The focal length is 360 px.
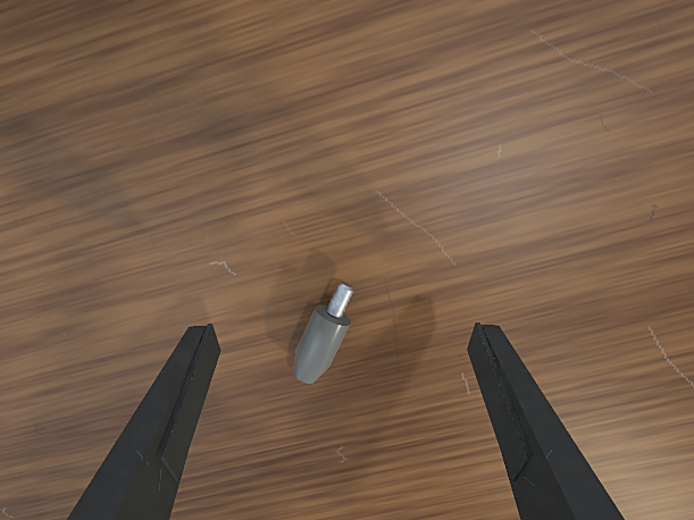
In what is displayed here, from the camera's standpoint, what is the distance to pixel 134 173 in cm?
11.2

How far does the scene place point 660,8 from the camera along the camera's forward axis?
100 mm

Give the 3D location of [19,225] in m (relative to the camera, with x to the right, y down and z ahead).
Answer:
(-0.106, -0.011, 0.117)

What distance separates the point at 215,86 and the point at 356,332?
3.45 inches

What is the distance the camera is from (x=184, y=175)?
11.2cm

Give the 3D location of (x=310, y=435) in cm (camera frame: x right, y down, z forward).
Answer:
(-1.3, 6.3, 13.2)

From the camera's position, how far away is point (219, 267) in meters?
0.119

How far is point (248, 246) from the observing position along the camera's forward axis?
0.117 metres

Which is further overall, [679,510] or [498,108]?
[679,510]

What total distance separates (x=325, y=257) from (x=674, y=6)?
119 mm

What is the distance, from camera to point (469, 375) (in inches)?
4.94

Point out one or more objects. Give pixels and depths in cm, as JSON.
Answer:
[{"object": "plug", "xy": [323, 336], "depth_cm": 11.0}]

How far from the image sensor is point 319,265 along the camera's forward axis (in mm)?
118

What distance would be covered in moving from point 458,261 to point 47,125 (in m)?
0.134

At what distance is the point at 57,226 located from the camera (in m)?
0.117

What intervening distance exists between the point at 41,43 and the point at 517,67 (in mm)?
138

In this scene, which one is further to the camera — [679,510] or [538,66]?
[679,510]
